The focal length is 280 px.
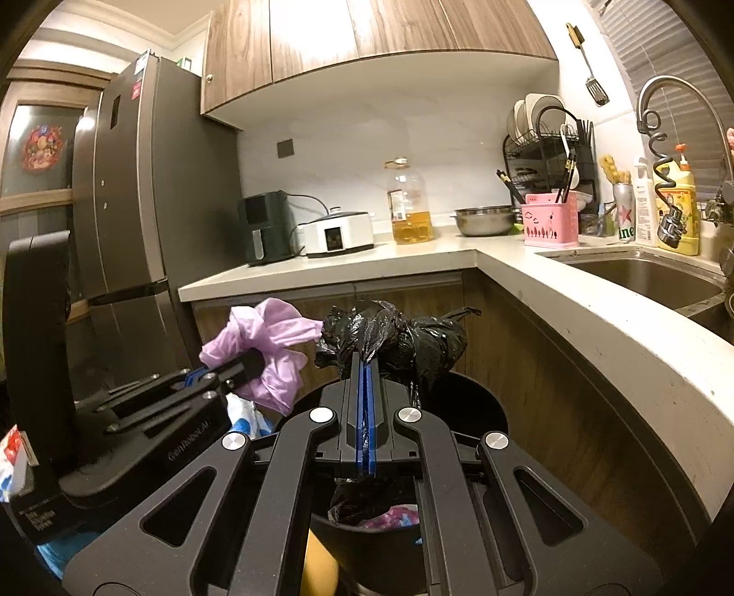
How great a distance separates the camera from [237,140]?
1.22m

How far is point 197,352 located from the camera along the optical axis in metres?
0.90

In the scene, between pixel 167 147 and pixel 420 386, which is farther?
pixel 167 147

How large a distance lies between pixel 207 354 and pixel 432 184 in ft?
3.98

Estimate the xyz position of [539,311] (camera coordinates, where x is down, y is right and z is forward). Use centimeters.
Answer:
(2.6, 22.8, 31.0)

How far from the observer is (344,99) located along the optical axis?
1.11 metres

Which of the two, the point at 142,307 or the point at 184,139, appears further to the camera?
the point at 184,139

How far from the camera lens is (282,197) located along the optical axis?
1138 mm

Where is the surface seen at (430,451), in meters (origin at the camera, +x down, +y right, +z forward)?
(0.044, 0.019, 0.066)

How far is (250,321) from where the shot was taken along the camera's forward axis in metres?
0.17

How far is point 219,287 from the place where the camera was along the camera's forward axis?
814 millimetres

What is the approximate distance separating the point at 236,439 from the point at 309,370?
2.668 ft

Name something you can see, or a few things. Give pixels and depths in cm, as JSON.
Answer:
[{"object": "round black bin", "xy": [477, 404], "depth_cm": 26.5}, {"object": "pink bag", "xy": [266, 339], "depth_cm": 17.1}, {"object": "bunched black trash bag", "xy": [395, 339], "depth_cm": 13.2}]

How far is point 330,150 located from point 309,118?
212 millimetres

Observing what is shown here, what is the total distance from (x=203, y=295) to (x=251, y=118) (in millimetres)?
910

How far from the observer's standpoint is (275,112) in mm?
1104

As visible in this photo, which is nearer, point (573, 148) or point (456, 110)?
point (573, 148)

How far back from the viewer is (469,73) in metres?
0.87
